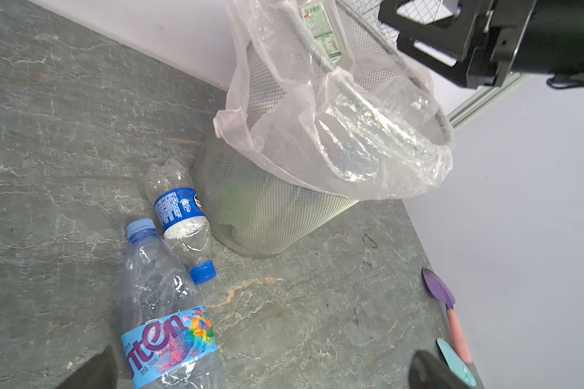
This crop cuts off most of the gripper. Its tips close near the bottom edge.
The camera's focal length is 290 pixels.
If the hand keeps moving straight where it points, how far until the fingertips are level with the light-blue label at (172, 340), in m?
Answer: The light-blue label at (172, 340) is 0.146 metres ahead.
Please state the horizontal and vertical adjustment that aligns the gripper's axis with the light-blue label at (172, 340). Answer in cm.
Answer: It's 8.0 centimetres left and 15.8 centimetres down in the gripper's frame.
